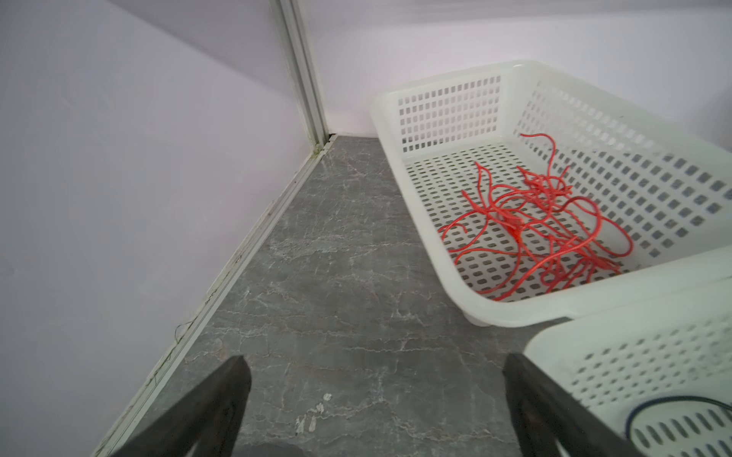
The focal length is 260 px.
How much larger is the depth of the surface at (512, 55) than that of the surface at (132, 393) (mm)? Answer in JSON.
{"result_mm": 95}

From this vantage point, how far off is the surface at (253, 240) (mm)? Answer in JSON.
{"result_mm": 422}

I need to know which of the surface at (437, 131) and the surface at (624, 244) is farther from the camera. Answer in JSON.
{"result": "surface at (437, 131)"}

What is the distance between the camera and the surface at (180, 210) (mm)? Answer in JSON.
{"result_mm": 320}

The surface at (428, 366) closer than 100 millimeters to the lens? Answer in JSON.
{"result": false}

